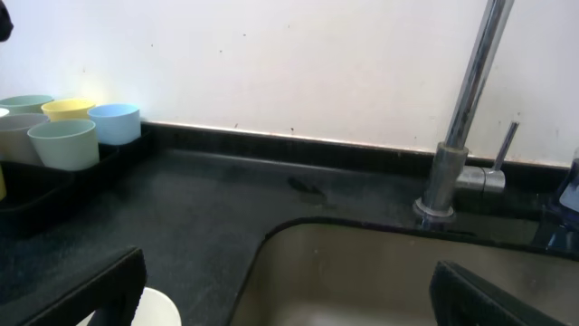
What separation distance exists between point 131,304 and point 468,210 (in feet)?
1.45

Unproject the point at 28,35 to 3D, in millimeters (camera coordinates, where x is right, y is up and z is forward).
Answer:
(-453, 227, 514)

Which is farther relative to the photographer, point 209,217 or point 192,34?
point 192,34

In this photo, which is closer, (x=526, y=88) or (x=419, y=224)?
(x=419, y=224)

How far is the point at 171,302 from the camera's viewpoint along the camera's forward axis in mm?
257

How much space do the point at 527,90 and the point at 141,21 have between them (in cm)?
59.5

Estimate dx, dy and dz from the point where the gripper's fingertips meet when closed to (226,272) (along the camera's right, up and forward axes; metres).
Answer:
(-0.063, -0.077, 0.200)

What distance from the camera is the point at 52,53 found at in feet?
1.71

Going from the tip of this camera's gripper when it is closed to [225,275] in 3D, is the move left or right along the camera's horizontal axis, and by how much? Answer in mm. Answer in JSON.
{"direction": "left", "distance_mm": 63}

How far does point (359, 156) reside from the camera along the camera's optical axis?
1.596 ft

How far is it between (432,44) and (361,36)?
0.332ft

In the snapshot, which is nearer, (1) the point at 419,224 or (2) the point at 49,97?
(1) the point at 419,224

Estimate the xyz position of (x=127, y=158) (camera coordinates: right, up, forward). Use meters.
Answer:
(-0.254, 0.011, 0.465)

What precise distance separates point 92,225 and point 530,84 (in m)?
0.62

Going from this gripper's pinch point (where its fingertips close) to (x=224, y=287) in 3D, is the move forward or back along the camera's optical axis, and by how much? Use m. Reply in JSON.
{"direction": "forward", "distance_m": 0.183}

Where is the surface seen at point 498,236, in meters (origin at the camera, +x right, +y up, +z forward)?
(0.261, -0.088, 0.365)

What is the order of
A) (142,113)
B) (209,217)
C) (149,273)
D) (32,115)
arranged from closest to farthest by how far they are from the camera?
(149,273) < (209,217) < (32,115) < (142,113)

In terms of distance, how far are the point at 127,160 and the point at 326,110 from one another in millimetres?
326

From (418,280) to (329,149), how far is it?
9.02 inches

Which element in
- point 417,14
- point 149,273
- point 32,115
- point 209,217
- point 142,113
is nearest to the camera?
point 149,273

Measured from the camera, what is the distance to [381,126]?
47.7cm

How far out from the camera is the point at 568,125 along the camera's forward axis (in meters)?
0.43

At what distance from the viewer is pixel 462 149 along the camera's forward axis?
1.202ft

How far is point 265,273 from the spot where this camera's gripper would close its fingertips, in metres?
0.25

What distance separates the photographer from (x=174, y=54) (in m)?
0.48

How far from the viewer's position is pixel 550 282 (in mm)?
348

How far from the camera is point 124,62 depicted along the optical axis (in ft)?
1.66
